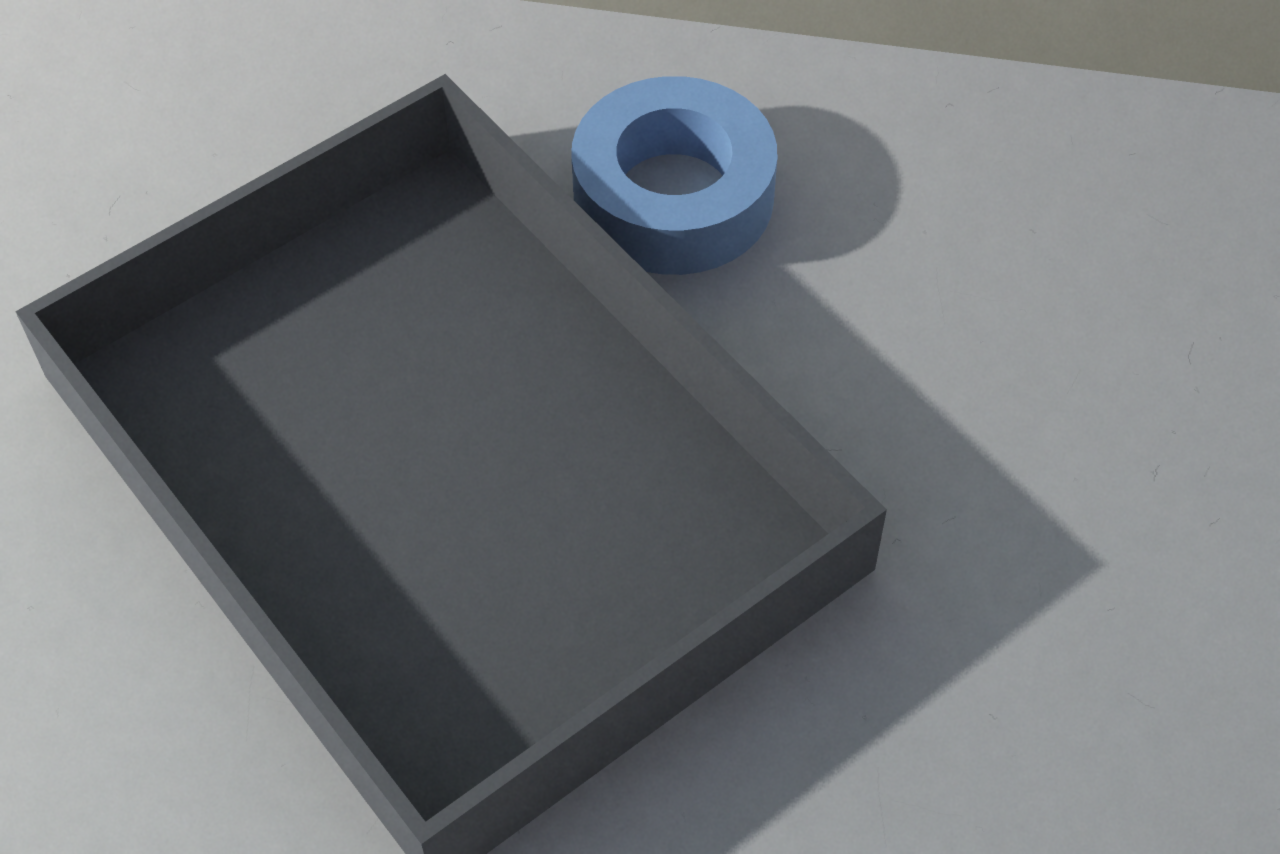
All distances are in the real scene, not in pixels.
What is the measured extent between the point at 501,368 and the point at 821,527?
0.313ft

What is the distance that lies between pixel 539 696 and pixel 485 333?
0.108 meters

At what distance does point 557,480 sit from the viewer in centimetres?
48.0

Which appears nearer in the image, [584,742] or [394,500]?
[584,742]

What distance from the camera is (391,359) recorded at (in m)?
0.502

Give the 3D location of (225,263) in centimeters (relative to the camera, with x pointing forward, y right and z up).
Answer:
(51.3, -11.2, 4.4)

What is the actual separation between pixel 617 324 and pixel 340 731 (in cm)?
14.6

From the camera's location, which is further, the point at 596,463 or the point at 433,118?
the point at 433,118

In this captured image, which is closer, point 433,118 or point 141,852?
point 141,852

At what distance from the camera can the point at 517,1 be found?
0.581 m

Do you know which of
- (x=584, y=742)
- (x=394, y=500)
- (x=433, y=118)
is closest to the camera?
(x=584, y=742)

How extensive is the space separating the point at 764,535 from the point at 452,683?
86mm

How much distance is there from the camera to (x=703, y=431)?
0.488 metres

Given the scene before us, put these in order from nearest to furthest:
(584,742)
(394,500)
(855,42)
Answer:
(584,742)
(394,500)
(855,42)

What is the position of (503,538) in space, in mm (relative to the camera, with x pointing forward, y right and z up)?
(471, -34, -28)

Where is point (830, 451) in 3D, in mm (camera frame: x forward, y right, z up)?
(488, 49, -6)

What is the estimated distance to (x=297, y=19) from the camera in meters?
0.577

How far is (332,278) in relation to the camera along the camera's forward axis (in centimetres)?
51.7

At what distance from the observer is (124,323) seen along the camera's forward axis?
50.3cm

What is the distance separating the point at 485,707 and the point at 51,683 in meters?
0.105

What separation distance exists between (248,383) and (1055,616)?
0.215 meters

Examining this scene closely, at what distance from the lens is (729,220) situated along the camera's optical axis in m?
0.508

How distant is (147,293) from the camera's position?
50.1 centimetres
